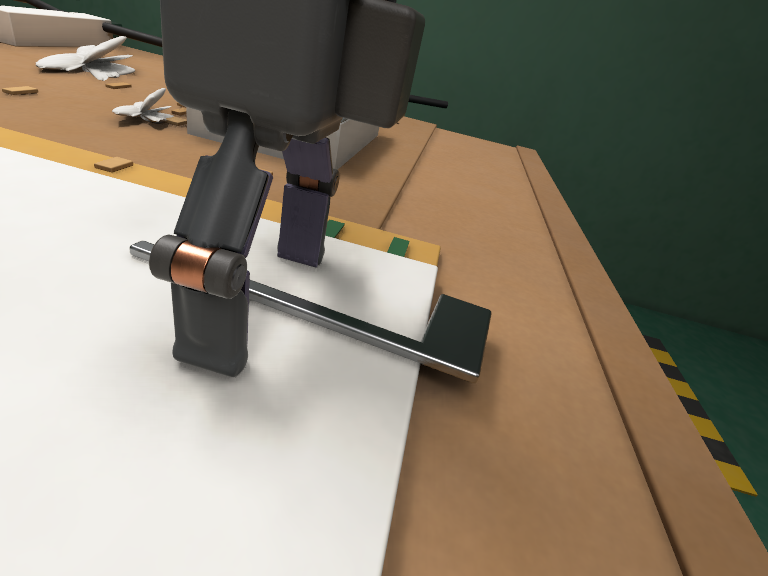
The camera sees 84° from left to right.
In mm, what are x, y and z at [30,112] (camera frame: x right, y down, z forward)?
(-331, -164, 398)

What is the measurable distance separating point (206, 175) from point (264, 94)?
0.109 ft

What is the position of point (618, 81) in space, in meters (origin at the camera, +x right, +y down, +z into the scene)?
(0.879, -0.774, 1.595)

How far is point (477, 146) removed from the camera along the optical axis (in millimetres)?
726

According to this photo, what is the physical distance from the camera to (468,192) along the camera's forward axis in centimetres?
48.4

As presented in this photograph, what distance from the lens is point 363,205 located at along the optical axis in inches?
14.51

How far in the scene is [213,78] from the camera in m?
0.127

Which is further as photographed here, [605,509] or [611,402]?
[611,402]

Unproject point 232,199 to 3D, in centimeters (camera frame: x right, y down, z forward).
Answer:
(-4.8, -2.8, 13.6)

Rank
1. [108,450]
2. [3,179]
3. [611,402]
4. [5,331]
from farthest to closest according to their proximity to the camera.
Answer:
[3,179]
[611,402]
[5,331]
[108,450]

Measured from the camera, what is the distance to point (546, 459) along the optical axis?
0.582 ft

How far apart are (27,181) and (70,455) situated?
222 millimetres

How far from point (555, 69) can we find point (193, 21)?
1816mm

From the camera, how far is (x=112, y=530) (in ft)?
0.365

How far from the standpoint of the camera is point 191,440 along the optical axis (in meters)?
0.138

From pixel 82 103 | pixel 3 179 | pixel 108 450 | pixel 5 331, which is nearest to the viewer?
pixel 108 450

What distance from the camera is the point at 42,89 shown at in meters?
0.470

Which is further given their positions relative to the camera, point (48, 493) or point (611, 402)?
point (611, 402)

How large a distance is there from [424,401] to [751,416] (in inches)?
71.08

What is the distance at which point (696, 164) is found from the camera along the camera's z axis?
1677mm

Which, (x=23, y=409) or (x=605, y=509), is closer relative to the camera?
(x=23, y=409)

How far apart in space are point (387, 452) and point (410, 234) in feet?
0.737

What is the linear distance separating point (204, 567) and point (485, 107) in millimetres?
1860
